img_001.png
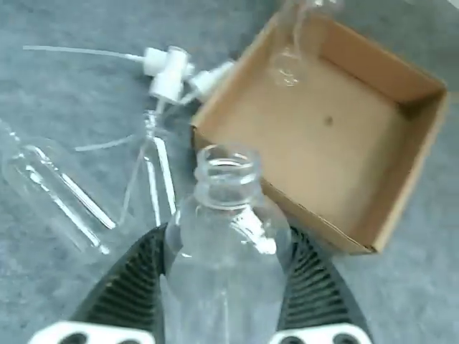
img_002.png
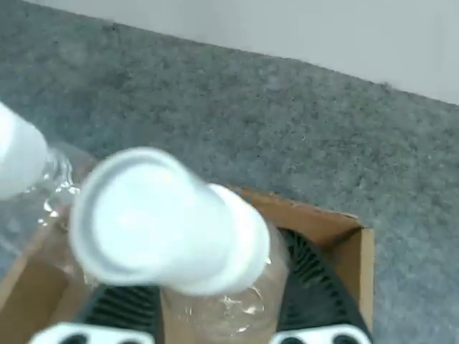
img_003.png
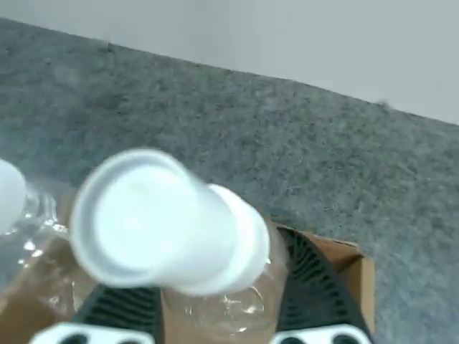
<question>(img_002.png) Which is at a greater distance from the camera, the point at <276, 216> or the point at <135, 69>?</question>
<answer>the point at <135, 69></answer>
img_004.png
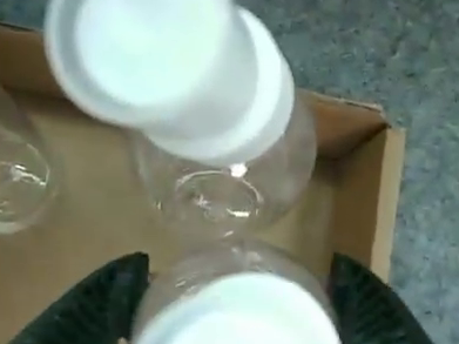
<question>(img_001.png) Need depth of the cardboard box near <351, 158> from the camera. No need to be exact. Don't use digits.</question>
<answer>eleven inches</answer>
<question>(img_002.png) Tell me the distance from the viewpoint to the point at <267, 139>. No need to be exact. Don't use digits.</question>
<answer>nine inches</answer>
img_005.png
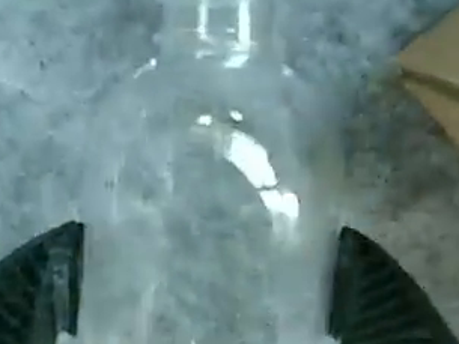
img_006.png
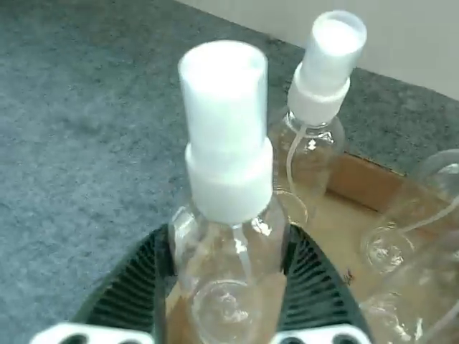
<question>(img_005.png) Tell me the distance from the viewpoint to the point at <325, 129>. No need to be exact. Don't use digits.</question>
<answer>five inches</answer>
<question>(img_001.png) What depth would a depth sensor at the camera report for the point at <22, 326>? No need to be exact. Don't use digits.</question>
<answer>eight inches</answer>
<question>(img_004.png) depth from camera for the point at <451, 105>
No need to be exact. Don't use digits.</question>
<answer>eight inches</answer>
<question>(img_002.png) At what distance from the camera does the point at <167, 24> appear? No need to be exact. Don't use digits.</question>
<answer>eleven inches</answer>
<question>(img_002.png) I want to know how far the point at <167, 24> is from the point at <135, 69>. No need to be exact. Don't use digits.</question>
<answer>two inches</answer>
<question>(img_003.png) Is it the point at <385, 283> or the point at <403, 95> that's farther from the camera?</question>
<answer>the point at <403, 95></answer>
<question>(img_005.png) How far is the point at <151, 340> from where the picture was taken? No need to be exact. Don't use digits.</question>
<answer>five inches</answer>
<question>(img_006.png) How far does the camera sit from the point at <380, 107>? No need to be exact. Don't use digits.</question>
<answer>twelve inches</answer>
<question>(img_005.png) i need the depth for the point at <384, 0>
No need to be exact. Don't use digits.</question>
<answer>five inches</answer>
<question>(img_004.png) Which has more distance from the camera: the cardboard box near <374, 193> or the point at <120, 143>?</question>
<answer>the point at <120, 143></answer>
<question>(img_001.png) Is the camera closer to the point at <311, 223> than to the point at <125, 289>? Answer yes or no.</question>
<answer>no</answer>
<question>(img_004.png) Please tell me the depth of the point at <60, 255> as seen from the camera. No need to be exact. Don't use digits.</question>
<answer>seven inches</answer>
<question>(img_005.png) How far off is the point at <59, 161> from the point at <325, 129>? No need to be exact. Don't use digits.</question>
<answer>two inches</answer>
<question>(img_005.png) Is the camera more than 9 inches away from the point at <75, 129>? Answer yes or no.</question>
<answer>no</answer>
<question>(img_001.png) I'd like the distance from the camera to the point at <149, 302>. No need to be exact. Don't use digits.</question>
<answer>four inches</answer>
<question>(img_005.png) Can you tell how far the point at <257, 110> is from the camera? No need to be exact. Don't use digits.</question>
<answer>five inches</answer>
